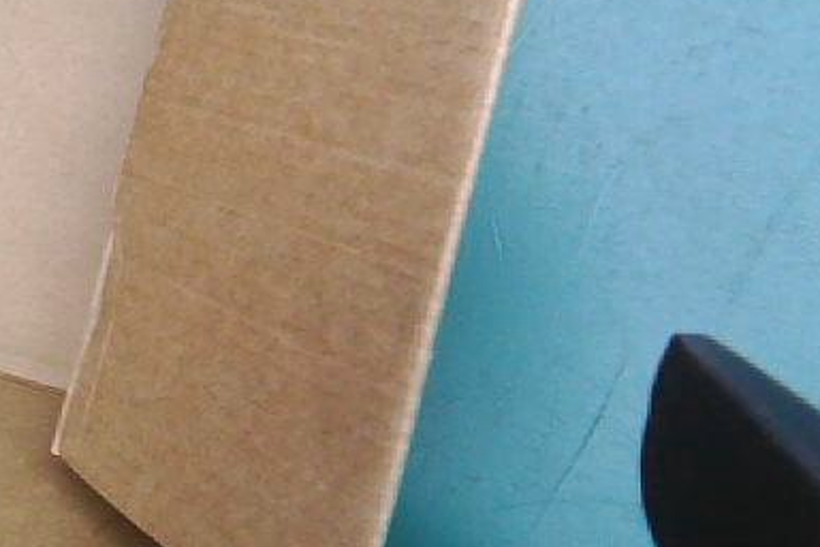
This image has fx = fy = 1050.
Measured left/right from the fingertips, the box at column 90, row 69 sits six centimetres left.
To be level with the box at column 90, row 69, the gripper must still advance nineteen centimetres.
